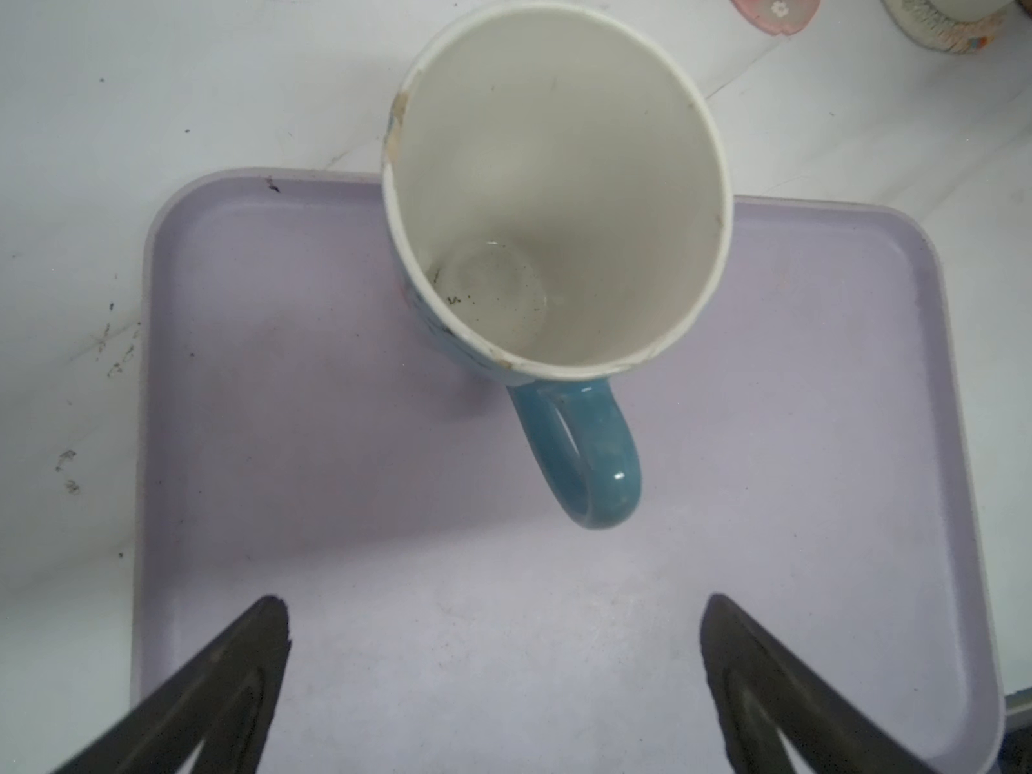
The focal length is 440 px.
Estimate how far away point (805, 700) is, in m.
0.066
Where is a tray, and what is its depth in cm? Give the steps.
Position in the image: (821, 536)
Edges: (138, 471), (969, 471)
Span in the image = 969 − 138 = 831 px
True span ≈ 38.7 cm
Depth = focal length × true span ÷ span in the image = 440 × 38.7 ÷ 831 = 20.5 cm
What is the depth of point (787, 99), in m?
0.244
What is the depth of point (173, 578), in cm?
16.3
